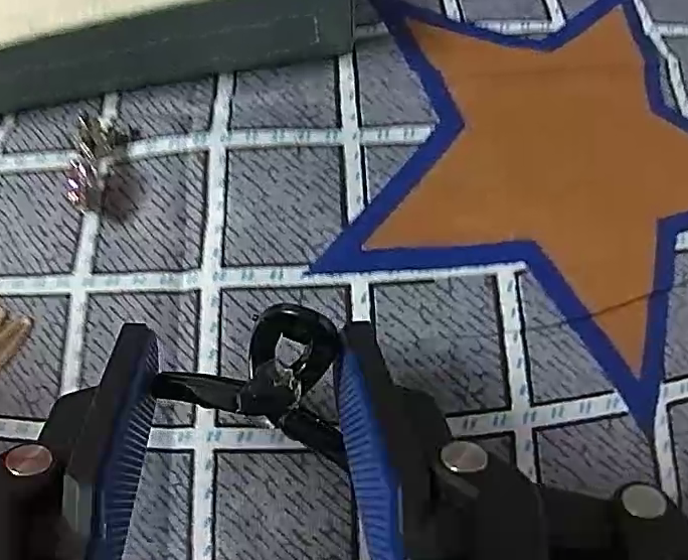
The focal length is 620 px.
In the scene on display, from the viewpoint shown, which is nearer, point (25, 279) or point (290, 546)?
point (290, 546)

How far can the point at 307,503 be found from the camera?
0.14 metres

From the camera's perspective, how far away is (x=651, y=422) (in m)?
0.15

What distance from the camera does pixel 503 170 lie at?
0.17 metres

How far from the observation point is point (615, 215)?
168 millimetres

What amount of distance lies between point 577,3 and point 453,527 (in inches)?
7.65

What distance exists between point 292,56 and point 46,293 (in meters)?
0.10

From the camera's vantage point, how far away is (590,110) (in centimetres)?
18.1

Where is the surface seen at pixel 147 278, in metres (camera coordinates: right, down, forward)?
(-0.053, 0.000, 0.163)

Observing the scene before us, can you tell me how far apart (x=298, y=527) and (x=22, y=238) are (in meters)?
0.12

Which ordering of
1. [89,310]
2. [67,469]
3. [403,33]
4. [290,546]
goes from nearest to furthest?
[67,469] < [290,546] < [89,310] < [403,33]

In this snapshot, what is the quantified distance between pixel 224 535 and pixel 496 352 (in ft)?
0.26

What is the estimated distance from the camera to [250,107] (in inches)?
7.17

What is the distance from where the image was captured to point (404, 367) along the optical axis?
0.15 metres

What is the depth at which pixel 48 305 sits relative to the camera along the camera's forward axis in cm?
16.1

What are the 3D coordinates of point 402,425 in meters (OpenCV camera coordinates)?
(0.009, 0.021, 0.090)

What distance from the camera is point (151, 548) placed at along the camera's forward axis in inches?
5.39

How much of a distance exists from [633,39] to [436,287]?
0.12 meters

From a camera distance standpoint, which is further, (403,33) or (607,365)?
(403,33)

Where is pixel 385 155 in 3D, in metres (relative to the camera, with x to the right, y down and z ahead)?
(0.012, -0.035, 0.176)

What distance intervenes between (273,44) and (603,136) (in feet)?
0.35

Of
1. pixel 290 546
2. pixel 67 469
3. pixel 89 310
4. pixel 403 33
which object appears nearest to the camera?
pixel 67 469

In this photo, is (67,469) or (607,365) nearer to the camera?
(67,469)
